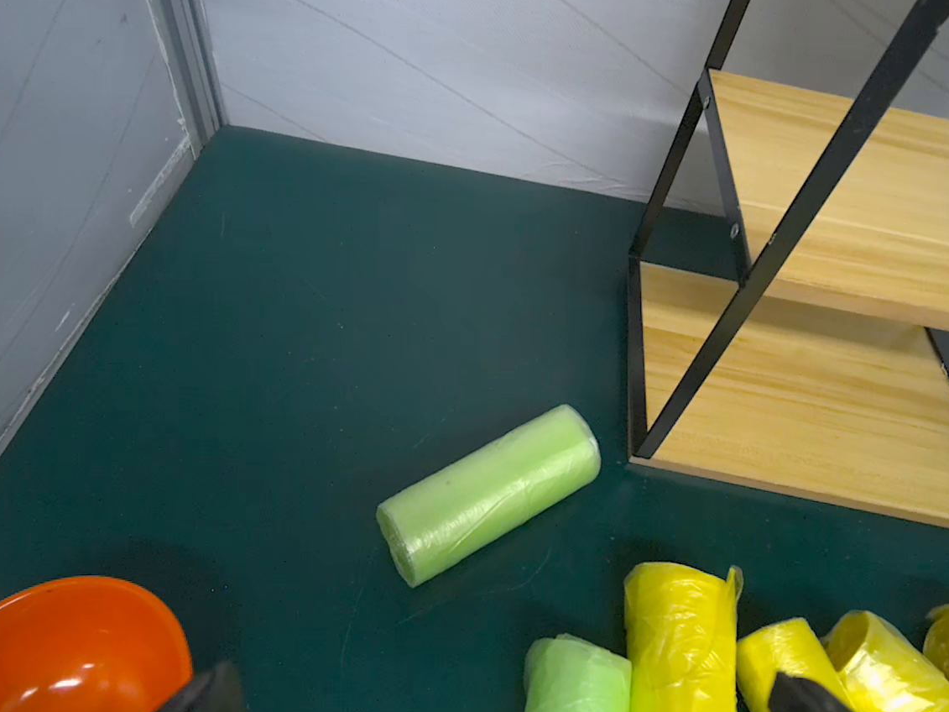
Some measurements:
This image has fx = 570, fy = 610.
<question>The light green roll at (534,466) width, in cm?</question>
<answer>4.9</answer>
<question>Okay, and how long is the light green roll at (534,466), in cm?</question>
<answer>13.8</answer>
<question>From the camera, how far is the orange bowl, in cm?</question>
<answer>25.4</answer>
